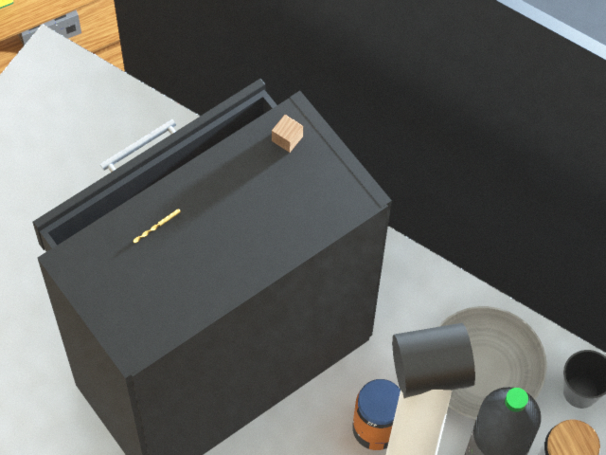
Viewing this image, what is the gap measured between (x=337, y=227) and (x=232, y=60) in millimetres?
933

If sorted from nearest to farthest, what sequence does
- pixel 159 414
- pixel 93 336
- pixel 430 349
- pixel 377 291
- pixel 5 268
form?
pixel 430 349, pixel 93 336, pixel 159 414, pixel 377 291, pixel 5 268

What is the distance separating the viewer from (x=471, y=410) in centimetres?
269.5

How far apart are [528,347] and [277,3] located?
0.704 m

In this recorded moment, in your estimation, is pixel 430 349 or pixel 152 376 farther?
pixel 152 376

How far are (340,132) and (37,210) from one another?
23.75 inches

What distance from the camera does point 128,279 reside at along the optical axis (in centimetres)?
226.3

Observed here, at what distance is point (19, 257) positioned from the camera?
2.811 metres

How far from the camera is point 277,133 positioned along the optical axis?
7.618 feet

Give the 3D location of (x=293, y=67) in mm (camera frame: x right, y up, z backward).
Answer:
(-17, 280, -3049)

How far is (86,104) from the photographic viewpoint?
115.39 inches

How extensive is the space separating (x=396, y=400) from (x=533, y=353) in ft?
0.909

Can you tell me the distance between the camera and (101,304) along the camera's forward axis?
2247 millimetres

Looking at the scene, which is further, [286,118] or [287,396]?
[287,396]

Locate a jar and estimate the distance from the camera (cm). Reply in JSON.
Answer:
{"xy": [375, 413], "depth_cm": 256.8}

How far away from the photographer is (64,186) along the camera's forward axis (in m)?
2.866

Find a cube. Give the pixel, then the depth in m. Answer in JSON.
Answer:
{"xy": [287, 133], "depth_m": 2.322}

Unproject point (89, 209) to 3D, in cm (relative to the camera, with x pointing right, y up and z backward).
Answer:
(-28.9, 2.4, -235.1)

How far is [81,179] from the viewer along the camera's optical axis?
2.872 metres
